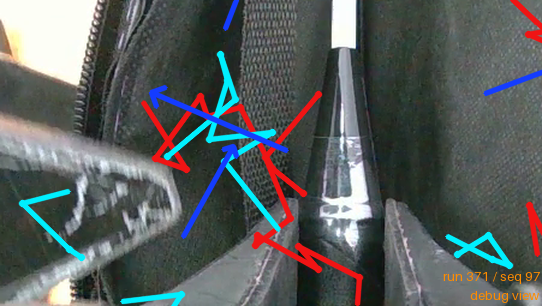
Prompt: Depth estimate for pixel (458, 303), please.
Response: about 73 mm

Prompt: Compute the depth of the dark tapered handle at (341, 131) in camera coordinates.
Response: about 139 mm

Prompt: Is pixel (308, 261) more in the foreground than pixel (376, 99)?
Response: yes

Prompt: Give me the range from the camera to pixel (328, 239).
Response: about 129 mm

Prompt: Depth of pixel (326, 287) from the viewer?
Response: about 128 mm

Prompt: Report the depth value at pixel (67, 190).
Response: about 98 mm

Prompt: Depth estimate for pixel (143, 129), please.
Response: about 135 mm

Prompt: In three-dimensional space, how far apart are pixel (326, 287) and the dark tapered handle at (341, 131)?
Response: about 41 mm

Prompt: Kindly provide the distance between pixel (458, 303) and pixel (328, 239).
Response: about 58 mm

